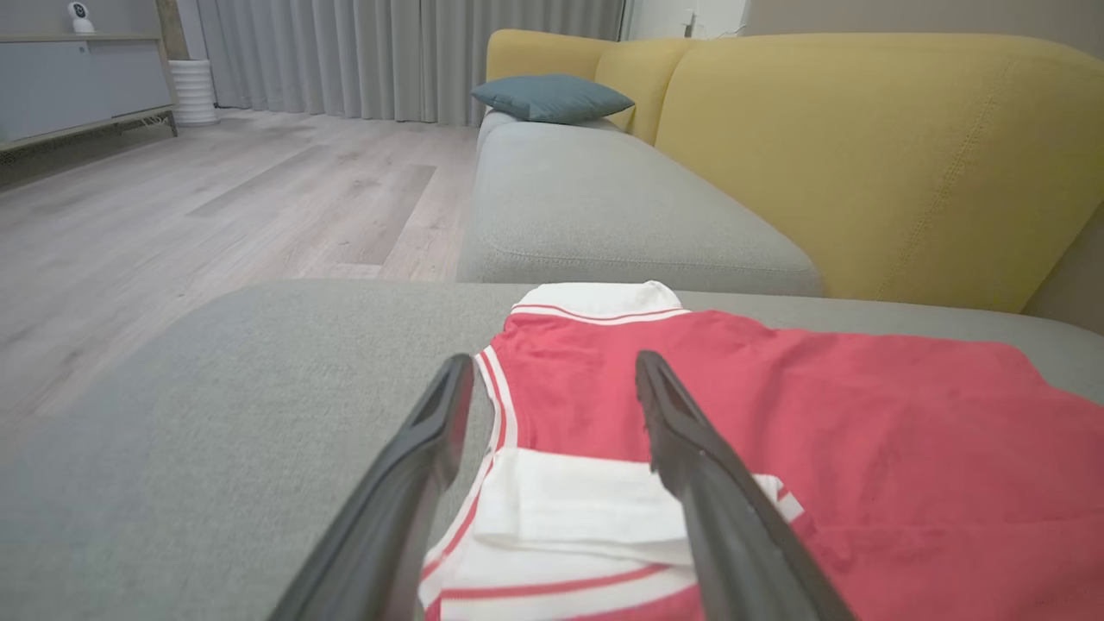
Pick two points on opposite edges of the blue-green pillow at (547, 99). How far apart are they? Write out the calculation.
True size ≈ 60.3 cm
Edges: (476, 99), (629, 99)
Size in pixels = 629 - 476 = 153 px
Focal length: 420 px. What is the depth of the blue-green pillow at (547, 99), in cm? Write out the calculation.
Distance = focal length × true size / size in pixels = 420 × 60.3 / 153 = 165.5 cm
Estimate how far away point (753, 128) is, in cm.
92.2
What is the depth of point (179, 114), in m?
2.404
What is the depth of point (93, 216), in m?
1.298
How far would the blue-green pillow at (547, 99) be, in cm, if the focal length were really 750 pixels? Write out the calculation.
Distance = focal length × true size / size in pixels = 750 × 60.3 / 153 = 295.6 cm
